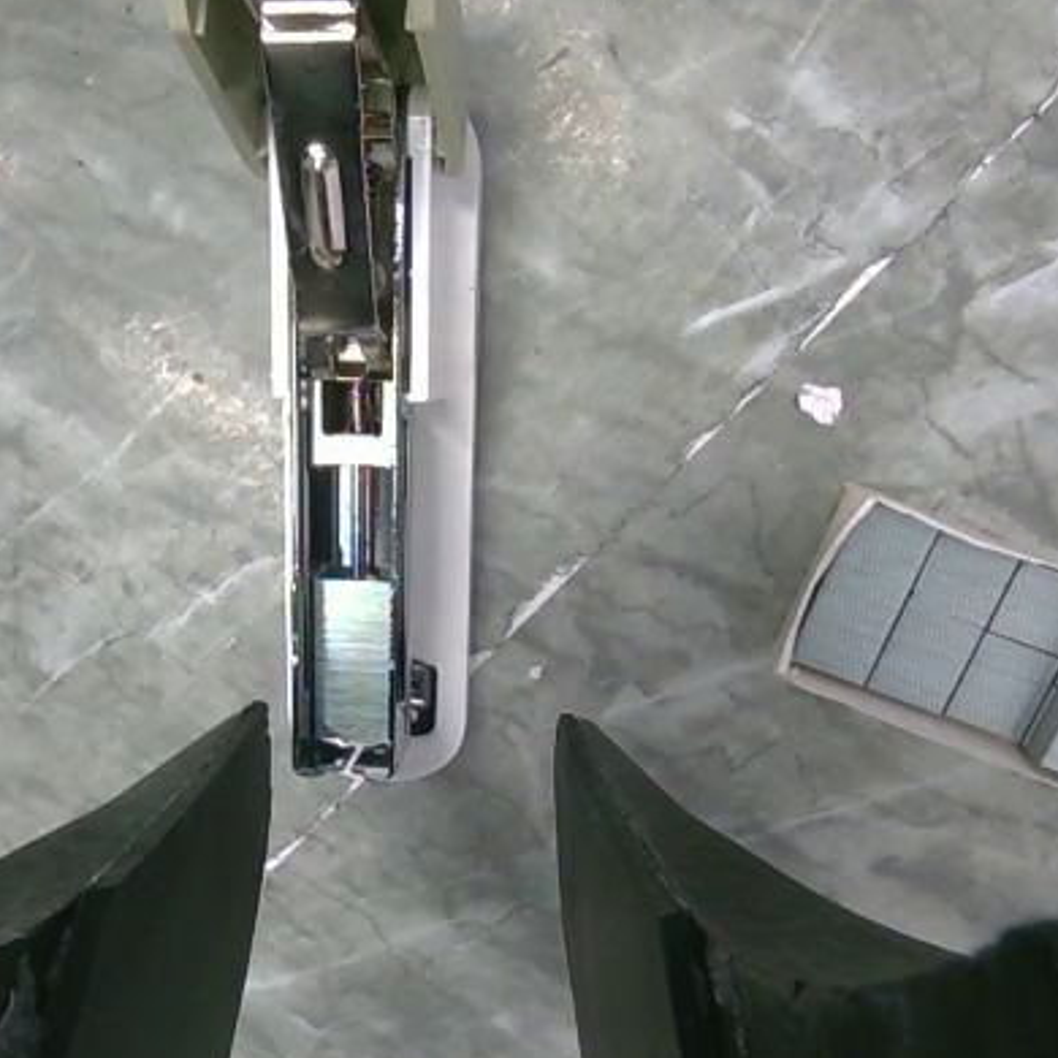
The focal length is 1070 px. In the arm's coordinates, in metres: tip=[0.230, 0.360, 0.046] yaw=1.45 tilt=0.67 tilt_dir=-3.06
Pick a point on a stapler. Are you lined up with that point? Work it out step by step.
Stapler: pixel (332, 71)
Spot straight below the gripper: (427, 708)
Error right in the image: about -0.004 m
Error up in the image: about 0.082 m
Image right, in the arm's axes = (cos(yaw), sin(yaw)) = (cos(1.45), sin(1.45)) = (0.121, 0.993)
Image up, in the arm's axes = (-sin(yaw), cos(yaw)) = (-0.993, 0.121)
Move = error right * image right + error up * image up = -0.004 * (0.121, 0.993) + 0.082 * (-0.993, 0.121) = (-0.082, 0.006) m
Target = tip + move = (0.230, 0.360) + (-0.082, 0.006) = (0.148, 0.366) m
Distance to move = sqrt((-0.082)^2 + 0.006^2) = 0.082 m
Lined up (within 0.02 m)? 0.082 >= 0.02, so no
